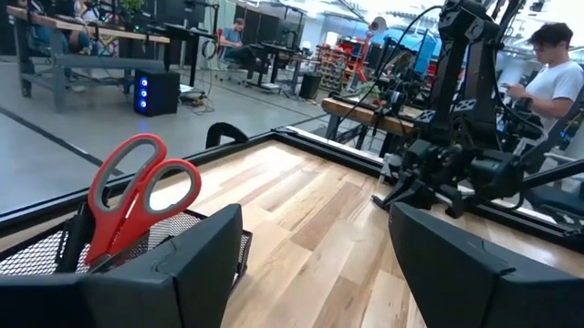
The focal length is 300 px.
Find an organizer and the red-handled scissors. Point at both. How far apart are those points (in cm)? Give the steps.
Organizer: at (31, 258), depth: about 20.3 cm
Red-handled scissors: at (124, 221), depth: about 21.9 cm
Offset across the image: about 6.0 cm
Depth offset = 21.9 - 20.3 = 1.6 cm
Distance = sqrt(offset across the image^2 + depth offset^2) = sqrt(6.0^2 + 1.6^2) = 6.2 cm
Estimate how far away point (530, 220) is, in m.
0.645
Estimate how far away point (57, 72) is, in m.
2.874
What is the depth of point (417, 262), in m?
0.088
